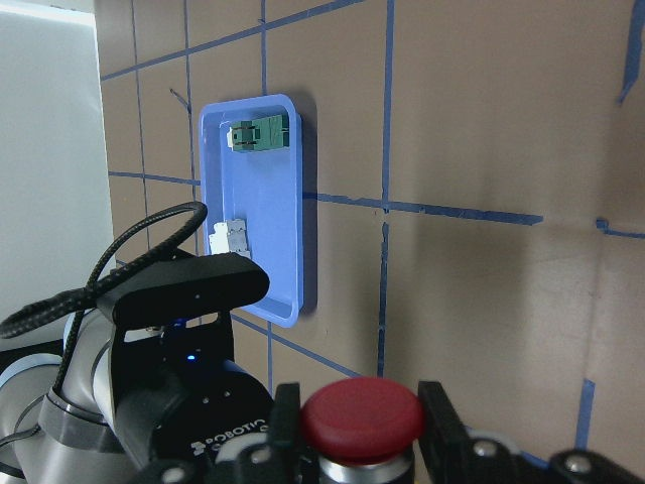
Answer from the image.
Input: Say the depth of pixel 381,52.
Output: Close to 0.533 meters.
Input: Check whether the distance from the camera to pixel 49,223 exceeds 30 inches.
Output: yep
